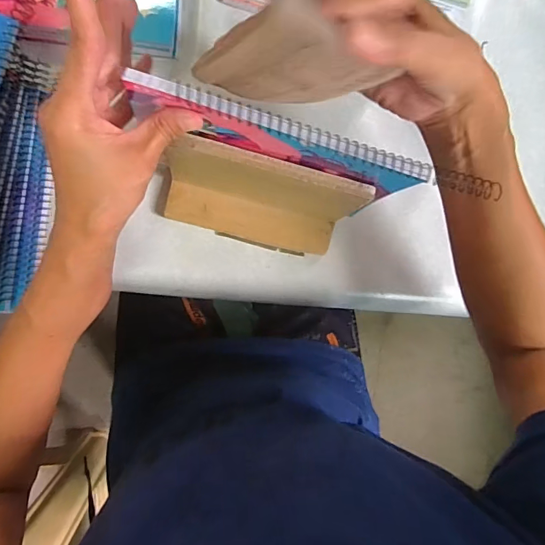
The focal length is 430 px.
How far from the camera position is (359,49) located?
0.661 ft

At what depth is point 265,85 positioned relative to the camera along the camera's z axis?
0.756 feet

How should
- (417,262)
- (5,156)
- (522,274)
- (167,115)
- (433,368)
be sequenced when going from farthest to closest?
(433,368) → (417,262) → (5,156) → (522,274) → (167,115)

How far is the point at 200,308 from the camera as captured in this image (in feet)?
2.061

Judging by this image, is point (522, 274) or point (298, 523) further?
point (522, 274)

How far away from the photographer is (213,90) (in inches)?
10.05

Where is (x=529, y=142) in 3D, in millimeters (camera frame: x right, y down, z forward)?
(284, -144, 472)

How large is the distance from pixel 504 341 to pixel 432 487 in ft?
0.451

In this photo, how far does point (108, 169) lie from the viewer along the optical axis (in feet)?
0.826

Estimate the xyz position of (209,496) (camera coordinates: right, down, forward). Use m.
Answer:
(-0.040, 0.140, 0.268)

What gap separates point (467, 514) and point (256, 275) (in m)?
0.254

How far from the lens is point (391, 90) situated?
11.01 inches

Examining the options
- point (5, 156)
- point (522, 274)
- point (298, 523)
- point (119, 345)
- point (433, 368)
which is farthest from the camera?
point (433, 368)

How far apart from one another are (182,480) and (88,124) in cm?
23.3

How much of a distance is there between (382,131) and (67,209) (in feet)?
1.032

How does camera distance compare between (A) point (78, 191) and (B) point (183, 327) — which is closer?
(A) point (78, 191)

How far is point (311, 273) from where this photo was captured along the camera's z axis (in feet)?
1.402

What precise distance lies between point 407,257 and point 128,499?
13.10 inches

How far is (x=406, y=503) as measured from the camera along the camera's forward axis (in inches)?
10.02

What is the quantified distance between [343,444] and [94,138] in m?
0.262

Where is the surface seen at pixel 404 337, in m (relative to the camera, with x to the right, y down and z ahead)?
(0.422, 0.208, 1.371)

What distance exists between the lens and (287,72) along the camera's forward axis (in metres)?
0.214

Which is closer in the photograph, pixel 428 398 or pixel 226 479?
pixel 226 479
